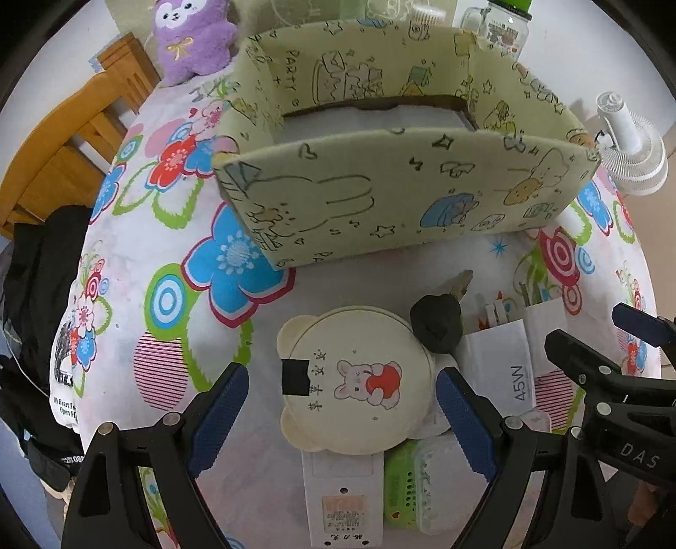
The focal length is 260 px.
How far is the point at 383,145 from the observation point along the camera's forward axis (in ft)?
0.232

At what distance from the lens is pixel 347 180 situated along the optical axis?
3.33 inches

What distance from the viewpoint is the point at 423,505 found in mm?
95

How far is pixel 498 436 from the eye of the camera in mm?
61

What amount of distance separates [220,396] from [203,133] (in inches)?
10.23

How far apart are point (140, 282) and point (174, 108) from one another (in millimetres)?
258

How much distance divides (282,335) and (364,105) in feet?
0.683

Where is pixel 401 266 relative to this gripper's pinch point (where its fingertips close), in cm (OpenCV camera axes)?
(3.9, -5.3, 3.3)

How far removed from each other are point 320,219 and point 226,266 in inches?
3.65

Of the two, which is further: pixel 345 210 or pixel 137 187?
pixel 137 187

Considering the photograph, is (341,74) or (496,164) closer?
(496,164)

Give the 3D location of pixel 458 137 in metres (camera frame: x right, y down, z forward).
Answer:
(0.040, -0.053, 0.069)

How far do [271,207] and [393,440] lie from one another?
11.7 centimetres

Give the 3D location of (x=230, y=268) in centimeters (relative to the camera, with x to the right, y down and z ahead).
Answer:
(-7.5, -1.8, 16.6)

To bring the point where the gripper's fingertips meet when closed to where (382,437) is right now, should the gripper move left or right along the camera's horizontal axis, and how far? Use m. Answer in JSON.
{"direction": "right", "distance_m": 0.020}

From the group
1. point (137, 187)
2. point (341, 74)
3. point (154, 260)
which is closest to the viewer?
point (341, 74)

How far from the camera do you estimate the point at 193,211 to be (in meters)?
0.180

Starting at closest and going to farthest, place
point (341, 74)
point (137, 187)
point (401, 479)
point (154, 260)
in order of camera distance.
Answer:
point (401, 479) < point (341, 74) < point (154, 260) < point (137, 187)

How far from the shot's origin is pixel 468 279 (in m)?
0.158

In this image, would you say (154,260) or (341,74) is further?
(154,260)

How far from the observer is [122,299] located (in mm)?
164

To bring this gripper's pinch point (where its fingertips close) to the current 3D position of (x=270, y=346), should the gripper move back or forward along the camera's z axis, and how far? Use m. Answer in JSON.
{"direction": "forward", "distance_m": 0.023}

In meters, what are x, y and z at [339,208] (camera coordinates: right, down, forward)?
(-0.001, -0.035, 0.102)

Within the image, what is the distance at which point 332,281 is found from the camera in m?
0.162

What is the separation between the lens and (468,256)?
0.537 feet

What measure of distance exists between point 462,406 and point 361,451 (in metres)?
0.055

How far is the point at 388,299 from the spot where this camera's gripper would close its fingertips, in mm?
52
